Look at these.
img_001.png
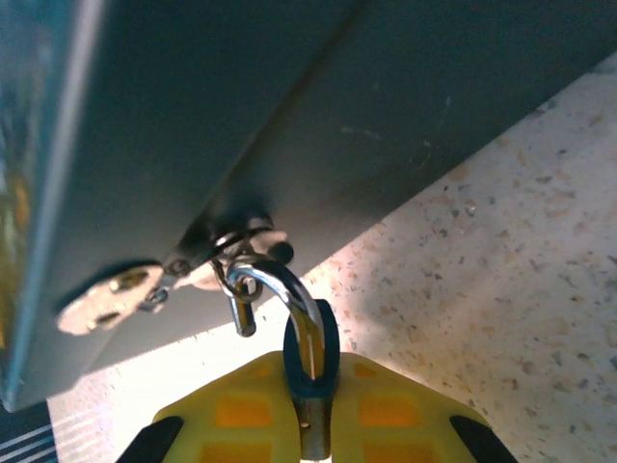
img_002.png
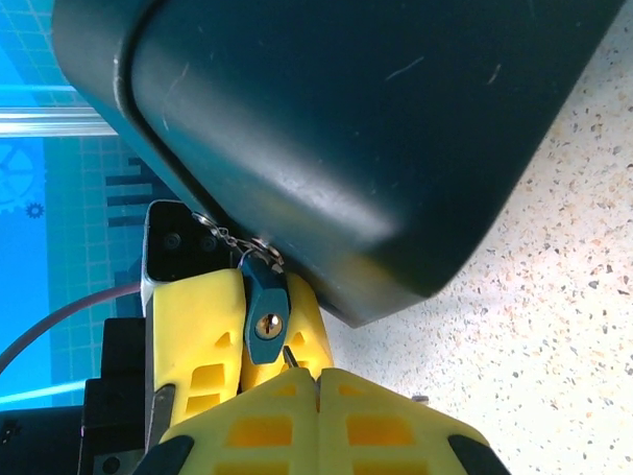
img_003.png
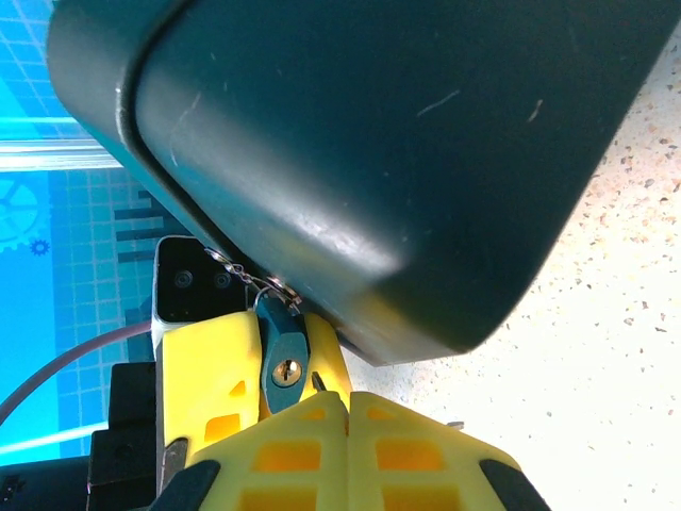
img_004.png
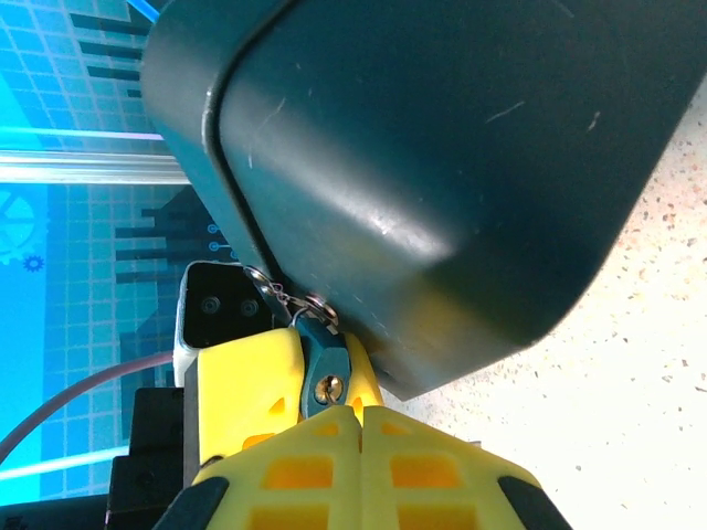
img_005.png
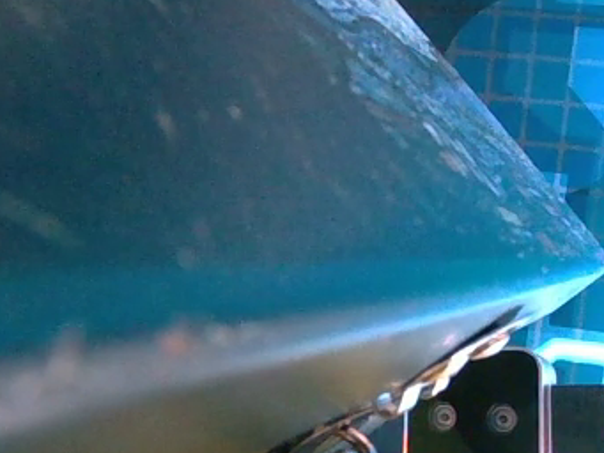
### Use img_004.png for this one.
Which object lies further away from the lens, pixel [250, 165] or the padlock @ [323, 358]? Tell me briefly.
My answer is the padlock @ [323, 358].

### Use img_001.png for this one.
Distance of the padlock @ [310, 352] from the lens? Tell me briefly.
That's 69mm.

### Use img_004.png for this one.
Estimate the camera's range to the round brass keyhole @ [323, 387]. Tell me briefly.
Approximately 115mm.

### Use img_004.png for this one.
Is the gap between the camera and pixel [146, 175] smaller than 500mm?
no

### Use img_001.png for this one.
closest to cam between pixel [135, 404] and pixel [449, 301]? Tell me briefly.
Pixel [449, 301] is closer.

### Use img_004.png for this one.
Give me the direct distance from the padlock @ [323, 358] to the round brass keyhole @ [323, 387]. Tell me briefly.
That's roughly 8mm.

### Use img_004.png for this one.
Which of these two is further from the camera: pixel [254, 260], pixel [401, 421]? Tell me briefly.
The farther one is pixel [254, 260].

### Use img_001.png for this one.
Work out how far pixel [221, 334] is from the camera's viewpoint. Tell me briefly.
162mm.

